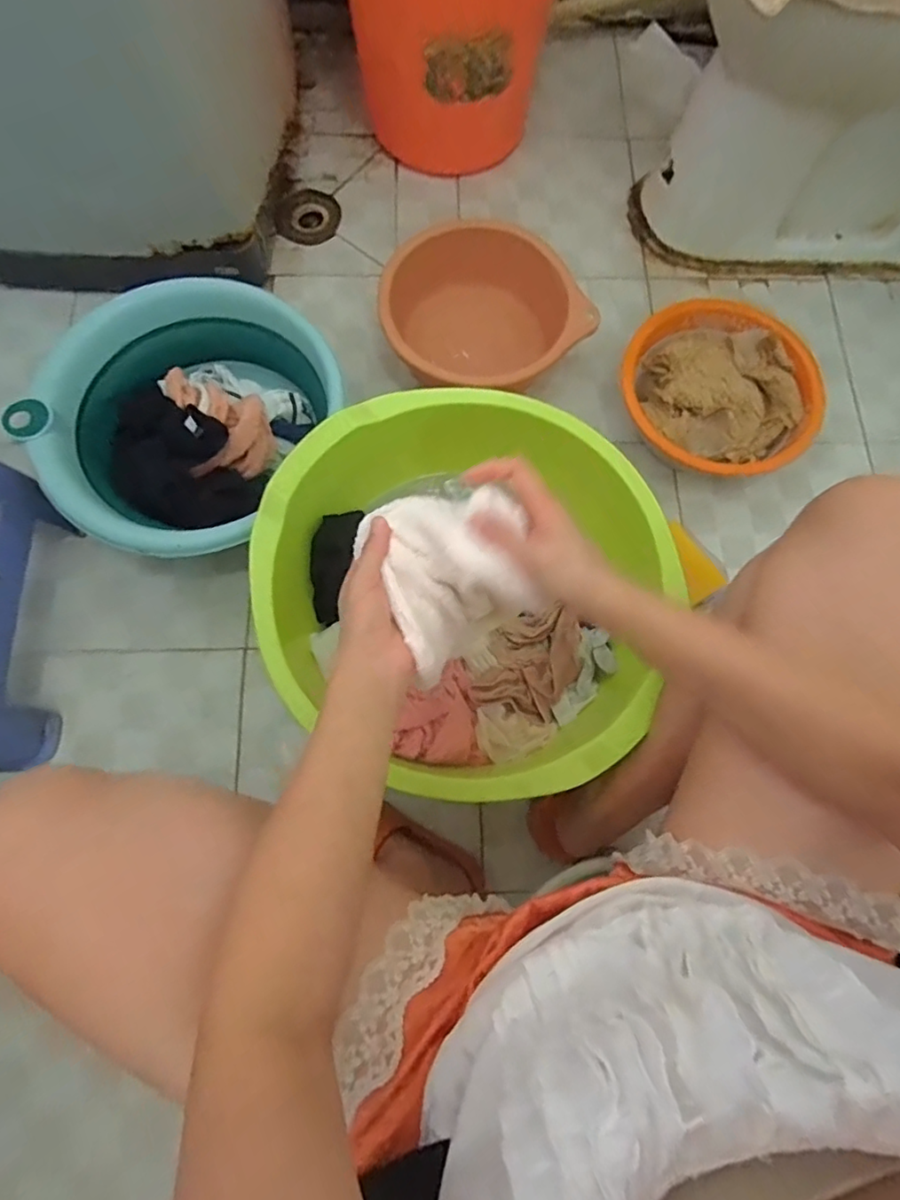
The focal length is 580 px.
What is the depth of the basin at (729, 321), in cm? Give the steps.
Edges: (619, 386), (824, 386)
Physical size ≈ 29.0 cm
Apparent size = 824 − 619 = 205 px
Distance = focal length × physical size ÷ apparent size = 580 × 29.0 ÷ 205 = 82.0 cm
